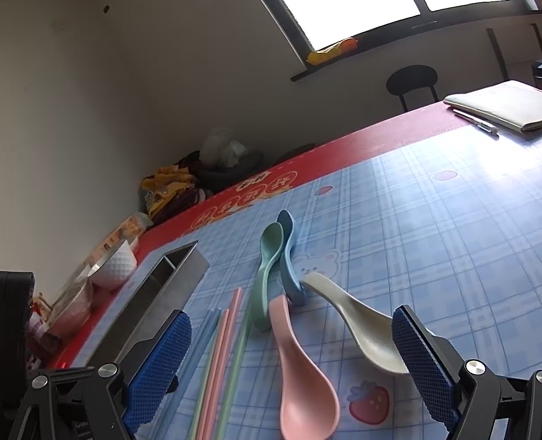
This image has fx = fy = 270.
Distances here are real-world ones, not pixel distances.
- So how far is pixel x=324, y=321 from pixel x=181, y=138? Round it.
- ~149 cm.
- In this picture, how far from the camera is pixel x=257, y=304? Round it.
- ~23 cm.
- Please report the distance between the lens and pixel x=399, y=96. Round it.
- ~104 cm.
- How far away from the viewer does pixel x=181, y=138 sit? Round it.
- ~146 cm.
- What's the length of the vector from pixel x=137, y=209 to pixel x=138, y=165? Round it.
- ~23 cm.
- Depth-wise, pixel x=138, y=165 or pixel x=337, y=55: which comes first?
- Pixel x=337, y=55.
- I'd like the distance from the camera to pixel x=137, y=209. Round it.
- ~114 cm.
